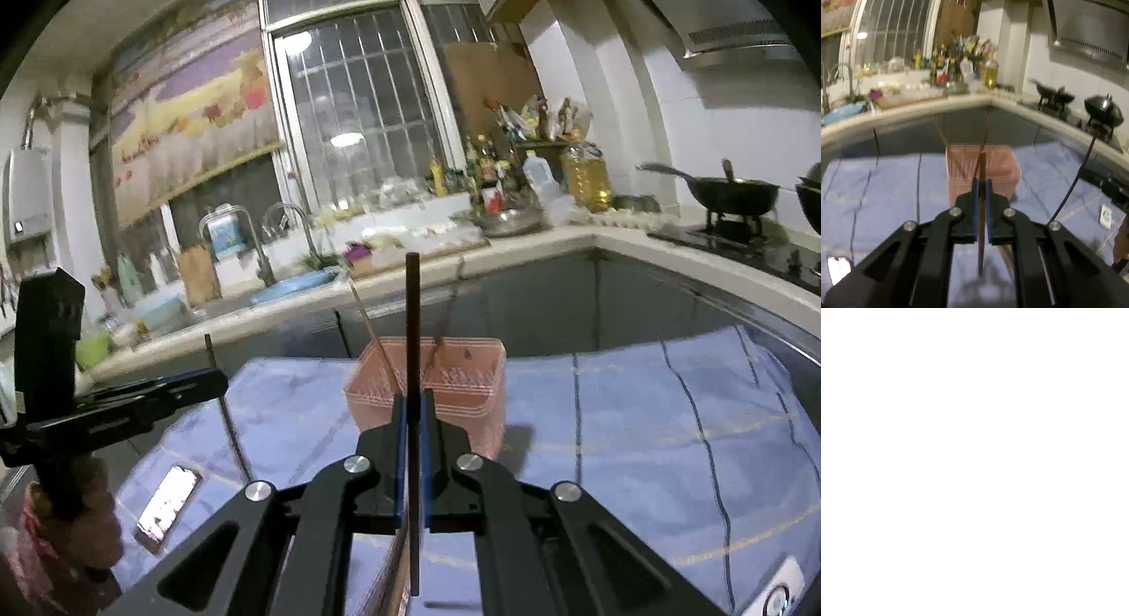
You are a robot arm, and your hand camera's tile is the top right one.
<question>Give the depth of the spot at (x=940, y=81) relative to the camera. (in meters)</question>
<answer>~1.058 meters</answer>
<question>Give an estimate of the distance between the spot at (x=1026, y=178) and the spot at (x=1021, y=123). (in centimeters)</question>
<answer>~48.6 centimeters</answer>
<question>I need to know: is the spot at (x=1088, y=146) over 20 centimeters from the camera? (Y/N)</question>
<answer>Y</answer>
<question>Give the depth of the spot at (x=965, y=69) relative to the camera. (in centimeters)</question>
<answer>~104.9 centimeters</answer>
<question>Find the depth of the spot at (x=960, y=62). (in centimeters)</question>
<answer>~104.1 centimeters</answer>
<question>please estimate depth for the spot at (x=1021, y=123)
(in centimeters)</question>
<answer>~85.9 centimeters</answer>
